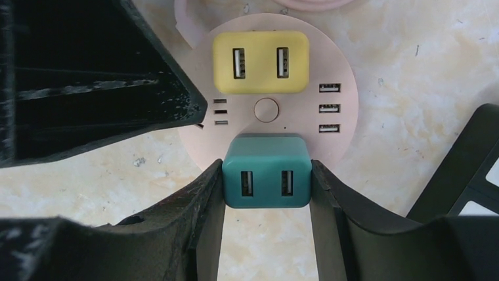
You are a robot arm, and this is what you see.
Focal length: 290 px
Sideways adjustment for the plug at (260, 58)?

For the plug at (260, 58): 3 mm to the left.

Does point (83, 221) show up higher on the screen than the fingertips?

No.

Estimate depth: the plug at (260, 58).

115 mm, roughly.

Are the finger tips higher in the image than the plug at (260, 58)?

No.

